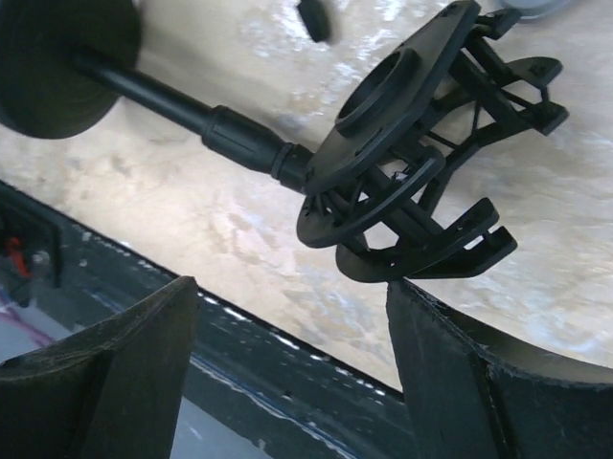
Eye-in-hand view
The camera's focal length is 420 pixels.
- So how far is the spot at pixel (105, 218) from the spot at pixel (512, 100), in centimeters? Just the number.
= 31.7
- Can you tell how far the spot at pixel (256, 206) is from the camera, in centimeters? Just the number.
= 27.1
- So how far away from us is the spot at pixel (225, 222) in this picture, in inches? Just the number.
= 11.3
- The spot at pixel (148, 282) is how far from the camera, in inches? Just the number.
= 13.5
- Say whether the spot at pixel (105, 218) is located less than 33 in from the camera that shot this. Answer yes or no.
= yes
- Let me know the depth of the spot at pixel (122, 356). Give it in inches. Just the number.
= 3.4
